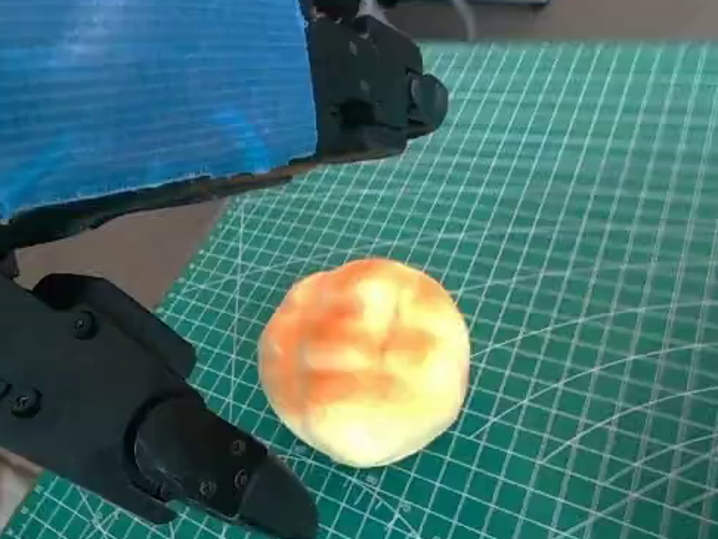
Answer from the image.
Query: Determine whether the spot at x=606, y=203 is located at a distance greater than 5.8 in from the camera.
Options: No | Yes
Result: Yes
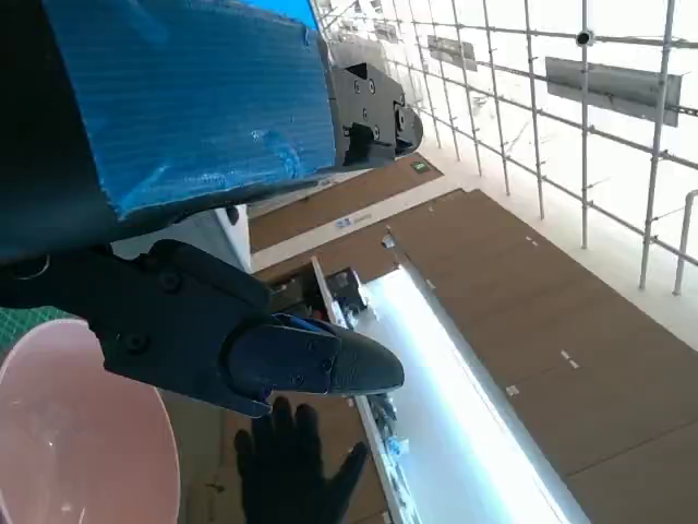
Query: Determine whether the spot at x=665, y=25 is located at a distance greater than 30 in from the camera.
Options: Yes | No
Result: Yes
